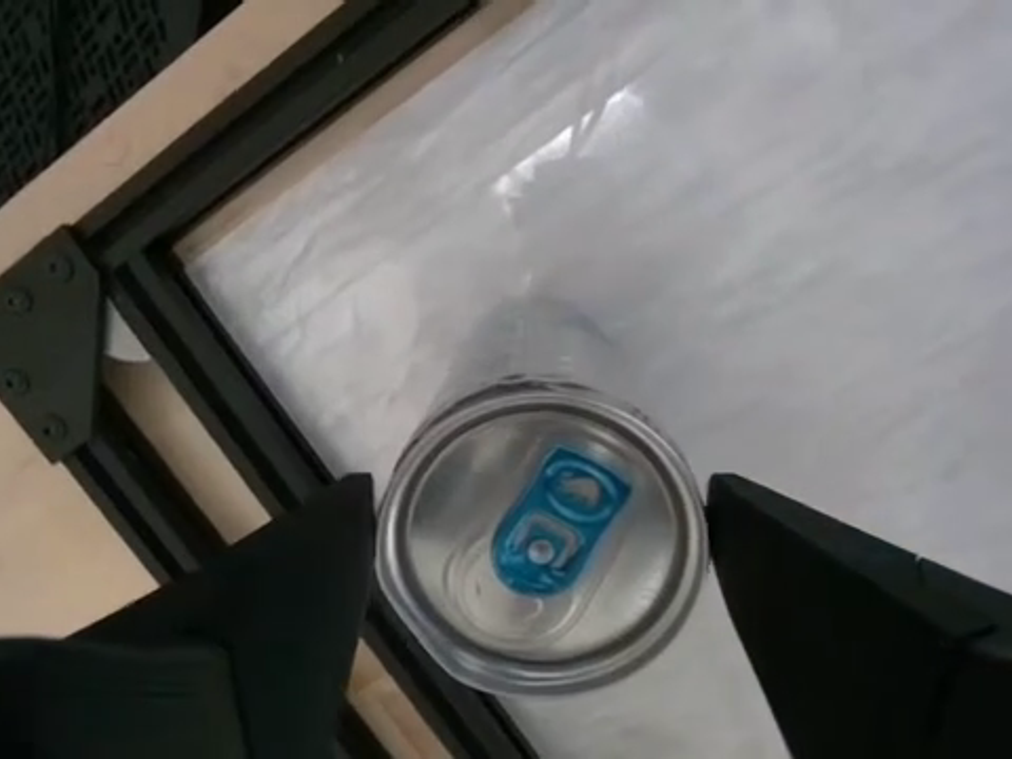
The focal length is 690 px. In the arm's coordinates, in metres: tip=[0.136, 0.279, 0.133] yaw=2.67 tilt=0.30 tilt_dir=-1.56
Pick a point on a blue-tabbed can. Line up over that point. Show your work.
Blue-tabbed can: at (540, 553)
Where the gripper would land: (544, 505)
Gap right in the picture ≈ 0.000 m
Gap up in the picture ≈ -0.005 m
Picture right, in the arm's axes = (cos(yaw), sin(yaw)) = (cos(2.67), sin(2.67)) = (-0.891, 0.454)
Picture up, in the arm's axes = (-sin(yaw), cos(yaw)) = (-0.454, -0.891)
Move = gap right × picture right + gap up × picture up = 0.000 × (-0.891, 0.454) + (-0.005) × (-0.454, -0.891) = (0.002, 0.004) m
Goal = tip + move = (0.136, 0.279) + (0.002, 0.004) = (0.138, 0.283) m
Length of the move = √(0.002² + 0.004²) = 0.004 m
Lined up before the move (within 0.02 m)? 0.004 < 0.02, so yes
